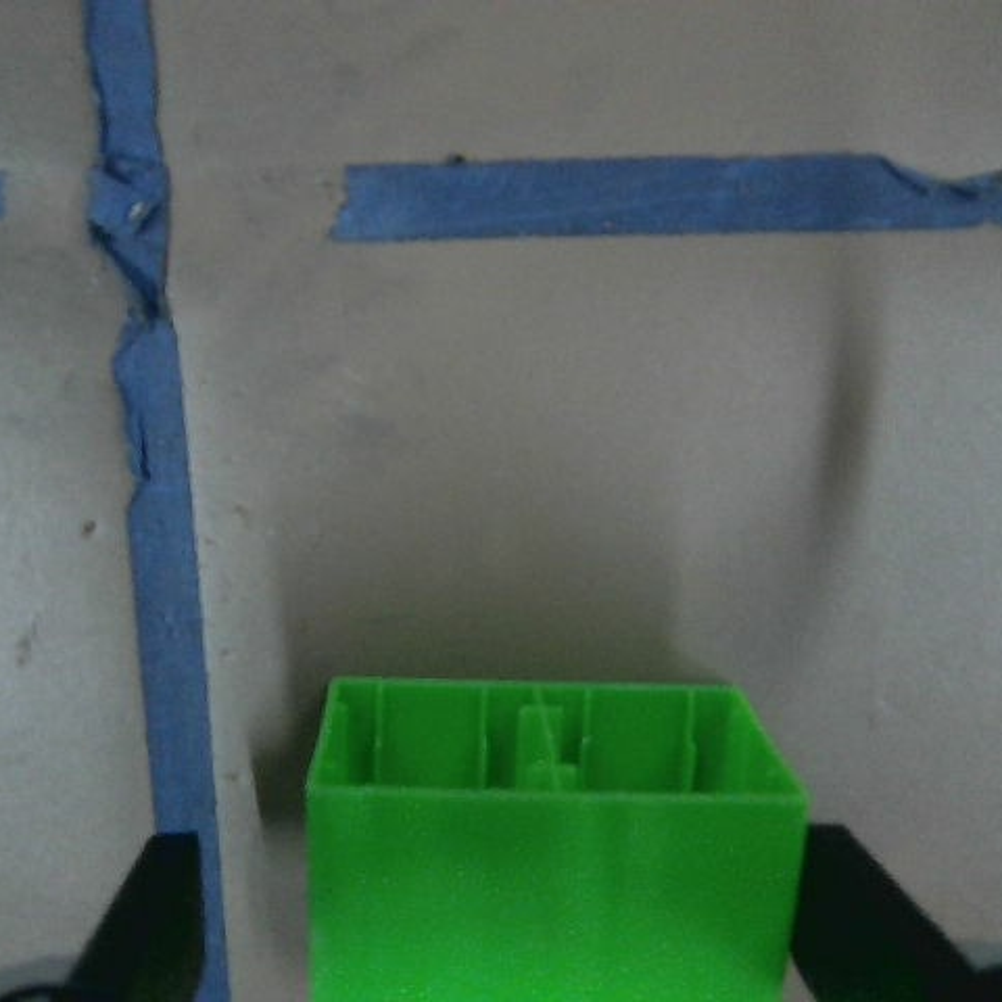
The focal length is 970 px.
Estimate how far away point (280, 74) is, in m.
0.129
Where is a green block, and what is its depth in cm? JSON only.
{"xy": [525, 844], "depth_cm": 12.0}
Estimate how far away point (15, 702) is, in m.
0.153
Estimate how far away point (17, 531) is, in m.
0.146
